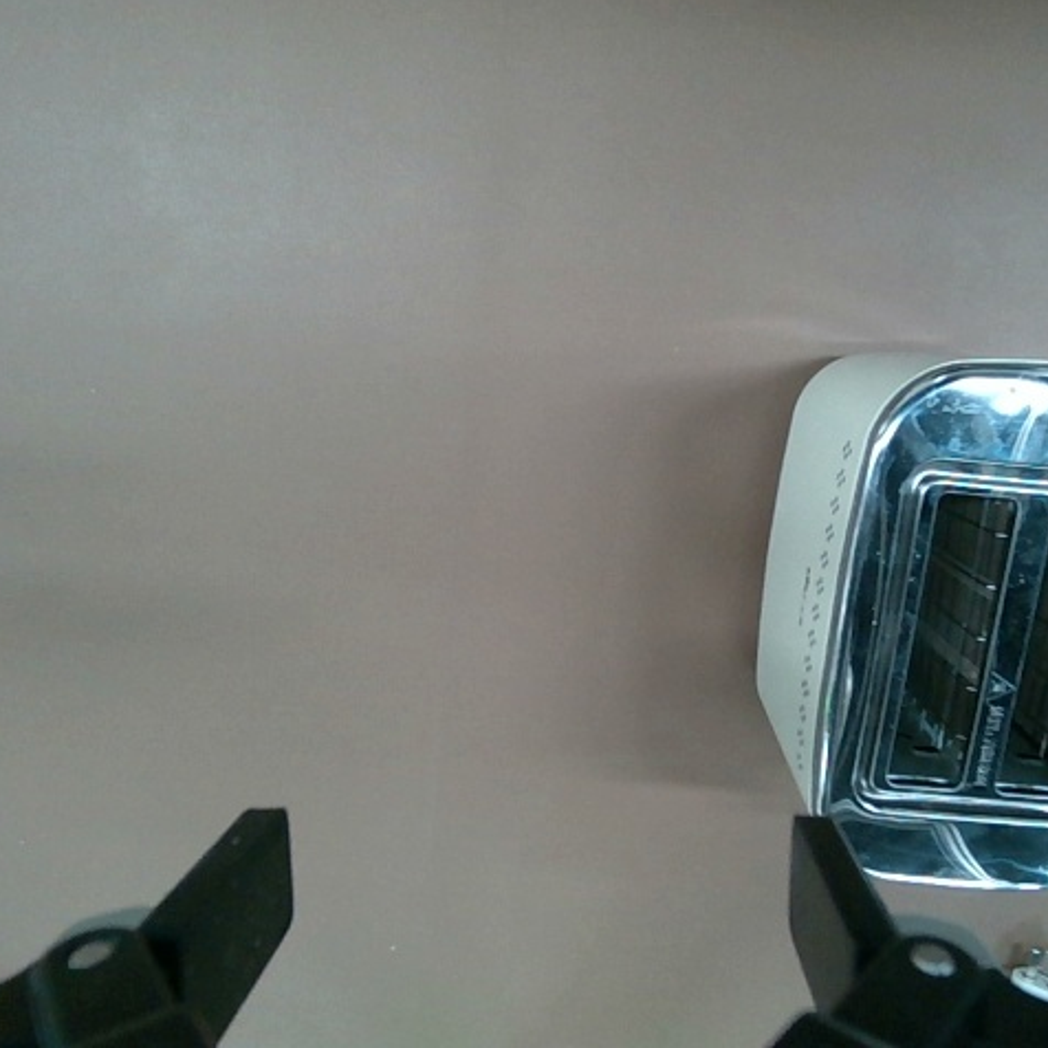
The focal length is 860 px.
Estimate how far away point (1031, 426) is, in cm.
35.4
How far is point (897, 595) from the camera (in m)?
0.373
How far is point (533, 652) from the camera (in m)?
0.562
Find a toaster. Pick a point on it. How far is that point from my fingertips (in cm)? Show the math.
Where the fingertips would meet: pixel (549, 833), depth ≈ 16.4 cm
Toaster: pixel (987, 518), depth ≈ 38.3 cm
Ahead = object depth - fingertip depth = 38.3 - 16.4 = 21.9 cm
Right of the fingertips ≈ 18.3 cm
Down from the fingertips ≈ -6.2 cm
Total distance = √(ahead² + right² + down²) = √(21.9² + 18.3² + (-6.2)²) = 29.2 cm
